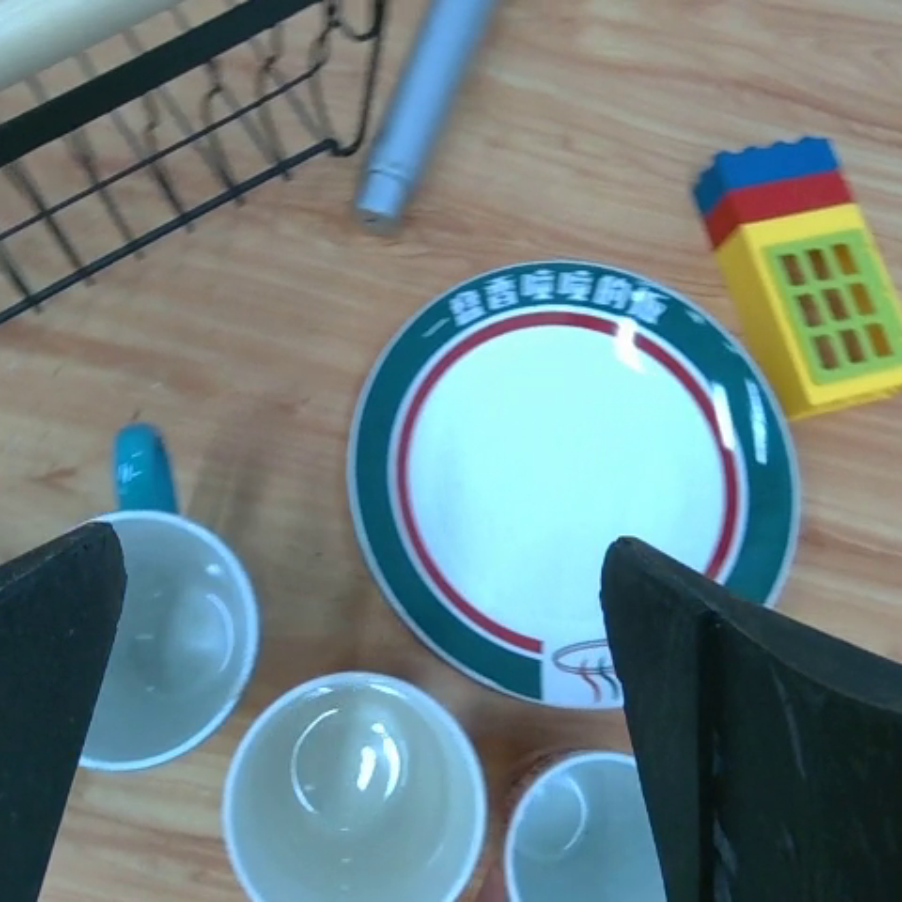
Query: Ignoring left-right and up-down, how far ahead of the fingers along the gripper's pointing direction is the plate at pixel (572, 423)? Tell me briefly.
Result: The plate at pixel (572, 423) is 16.8 centimeters ahead.
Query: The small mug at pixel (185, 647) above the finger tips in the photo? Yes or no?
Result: No.
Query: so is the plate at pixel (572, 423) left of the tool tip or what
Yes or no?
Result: No
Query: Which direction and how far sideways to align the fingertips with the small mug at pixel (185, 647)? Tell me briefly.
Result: Looks like 7.3 centimeters left.
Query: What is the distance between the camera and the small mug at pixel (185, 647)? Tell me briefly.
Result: 30.7 centimeters, roughly.
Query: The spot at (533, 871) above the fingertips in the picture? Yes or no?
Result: No.
